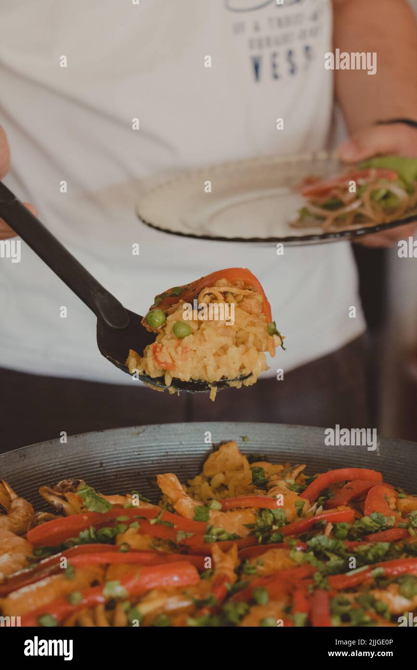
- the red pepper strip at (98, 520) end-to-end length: 98 millimetres
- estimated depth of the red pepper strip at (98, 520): 537 millimetres
